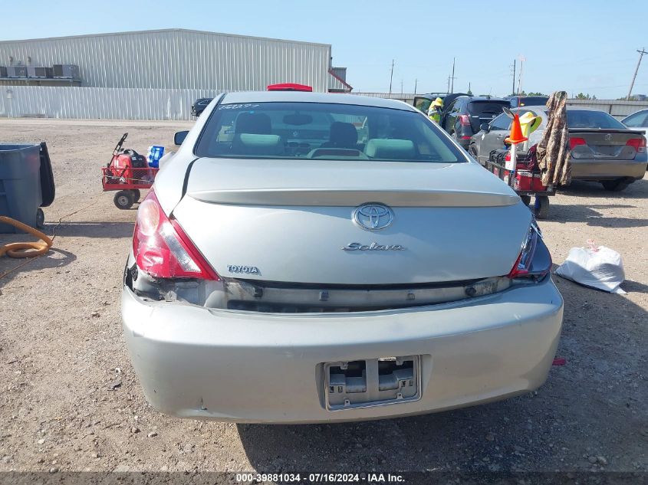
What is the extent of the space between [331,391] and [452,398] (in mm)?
488

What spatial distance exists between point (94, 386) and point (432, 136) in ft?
7.93

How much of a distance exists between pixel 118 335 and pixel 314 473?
1.80 meters

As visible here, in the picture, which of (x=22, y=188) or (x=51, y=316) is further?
(x=22, y=188)

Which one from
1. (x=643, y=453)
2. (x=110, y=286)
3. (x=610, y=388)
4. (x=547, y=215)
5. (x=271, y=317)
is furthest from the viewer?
(x=547, y=215)

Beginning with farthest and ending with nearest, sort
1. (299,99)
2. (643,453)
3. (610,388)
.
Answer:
1. (299,99)
2. (610,388)
3. (643,453)

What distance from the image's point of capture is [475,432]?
256cm

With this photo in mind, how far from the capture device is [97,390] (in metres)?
2.84

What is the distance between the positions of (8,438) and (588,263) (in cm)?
425

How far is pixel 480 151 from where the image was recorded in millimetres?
10234

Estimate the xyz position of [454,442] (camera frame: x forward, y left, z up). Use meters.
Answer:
(2.48, -0.61, -0.94)

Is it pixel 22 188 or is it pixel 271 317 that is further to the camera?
pixel 22 188

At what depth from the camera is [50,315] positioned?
3.76 meters

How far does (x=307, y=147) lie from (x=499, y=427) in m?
1.79

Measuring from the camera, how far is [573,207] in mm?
7902

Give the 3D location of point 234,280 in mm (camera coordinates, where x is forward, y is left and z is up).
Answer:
(1963, 333, -142)

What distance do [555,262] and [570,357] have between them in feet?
6.65

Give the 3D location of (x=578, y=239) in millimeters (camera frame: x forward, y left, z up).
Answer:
(6047, -2909, 35)

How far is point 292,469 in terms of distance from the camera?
2283mm

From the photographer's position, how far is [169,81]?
40000 mm

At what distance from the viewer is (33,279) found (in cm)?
450

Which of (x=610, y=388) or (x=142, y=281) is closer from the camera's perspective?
(x=142, y=281)

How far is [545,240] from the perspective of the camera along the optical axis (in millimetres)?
5820
